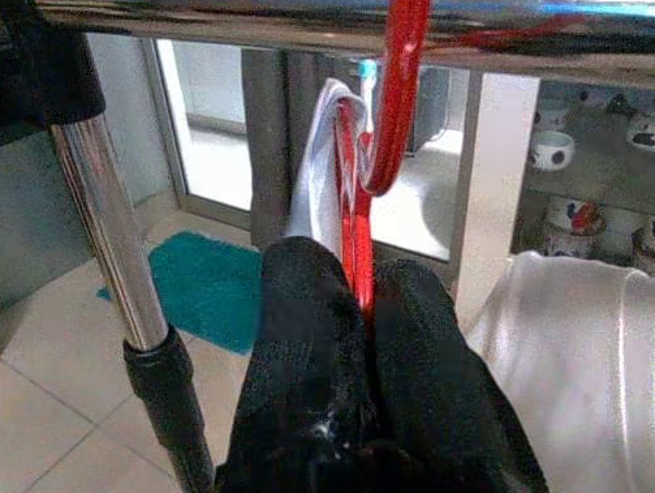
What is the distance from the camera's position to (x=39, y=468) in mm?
993

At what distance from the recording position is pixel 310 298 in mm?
76

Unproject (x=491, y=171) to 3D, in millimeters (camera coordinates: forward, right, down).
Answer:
(608, 188, -87)

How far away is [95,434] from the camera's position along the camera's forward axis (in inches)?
41.16

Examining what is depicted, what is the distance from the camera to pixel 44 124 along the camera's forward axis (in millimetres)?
206

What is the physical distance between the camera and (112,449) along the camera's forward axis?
1.016 metres

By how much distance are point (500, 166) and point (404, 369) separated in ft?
1.903

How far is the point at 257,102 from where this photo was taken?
99.0cm

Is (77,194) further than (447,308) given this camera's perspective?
Yes

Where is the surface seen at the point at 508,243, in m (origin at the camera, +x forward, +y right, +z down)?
(0.653, 0.221, -0.005)

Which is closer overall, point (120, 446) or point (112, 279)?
point (112, 279)

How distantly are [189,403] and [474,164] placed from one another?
442 mm

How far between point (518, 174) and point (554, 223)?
0.449 ft

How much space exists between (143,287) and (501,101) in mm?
464

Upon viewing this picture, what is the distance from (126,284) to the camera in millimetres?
243

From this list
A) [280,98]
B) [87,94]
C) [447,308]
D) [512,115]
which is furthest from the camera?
[280,98]

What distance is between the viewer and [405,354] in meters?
0.068

